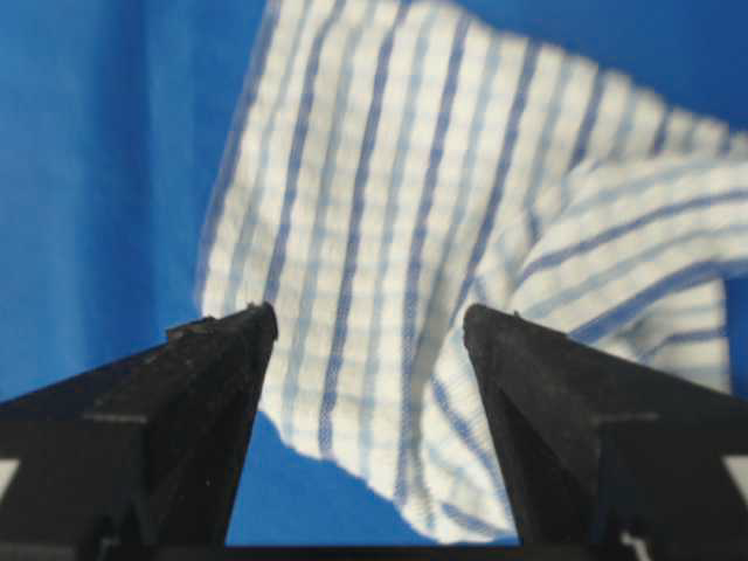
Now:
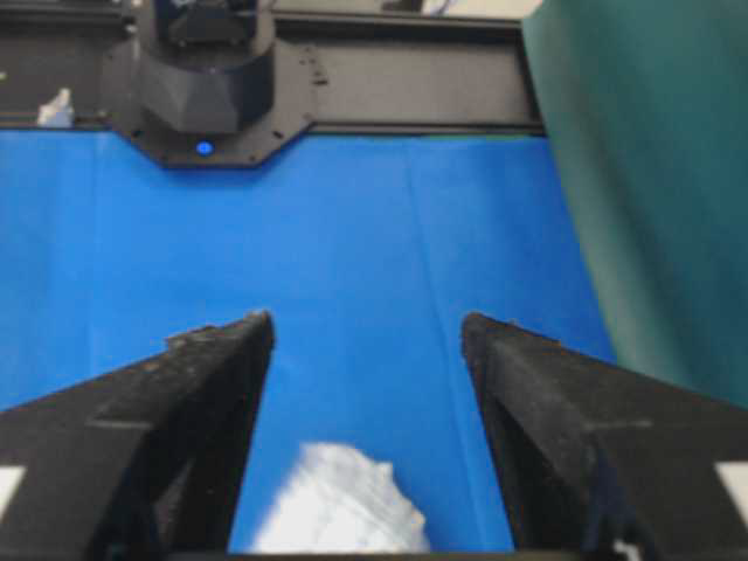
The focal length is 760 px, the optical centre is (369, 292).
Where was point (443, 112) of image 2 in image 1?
out of view
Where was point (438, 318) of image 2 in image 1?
out of view
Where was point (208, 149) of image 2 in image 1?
out of view
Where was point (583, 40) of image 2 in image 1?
out of view
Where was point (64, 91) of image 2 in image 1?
out of view
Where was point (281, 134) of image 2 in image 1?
out of view
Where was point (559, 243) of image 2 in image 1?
out of view
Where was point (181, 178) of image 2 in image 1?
out of view
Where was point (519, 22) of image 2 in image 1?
out of view
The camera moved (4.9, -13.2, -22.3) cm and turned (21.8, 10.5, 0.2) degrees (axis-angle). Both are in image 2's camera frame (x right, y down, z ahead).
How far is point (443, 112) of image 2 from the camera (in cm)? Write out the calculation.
In image 1: out of view, so can't triangulate
Depth ≈ 77.7 cm
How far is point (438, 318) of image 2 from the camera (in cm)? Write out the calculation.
In image 1: out of view, so can't triangulate
Depth ≈ 64.5 cm
